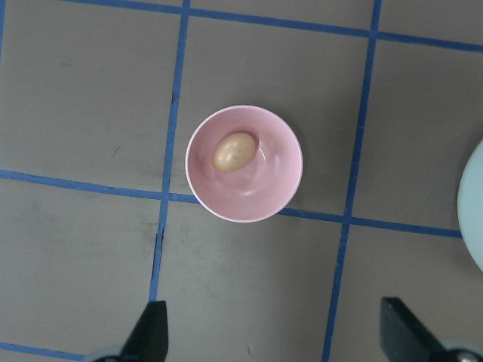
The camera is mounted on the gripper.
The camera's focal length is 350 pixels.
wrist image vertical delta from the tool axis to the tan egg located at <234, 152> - 6.5 cm up
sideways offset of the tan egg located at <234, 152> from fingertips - 2.4 cm to the left
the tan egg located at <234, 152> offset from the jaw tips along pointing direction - 27.0 cm
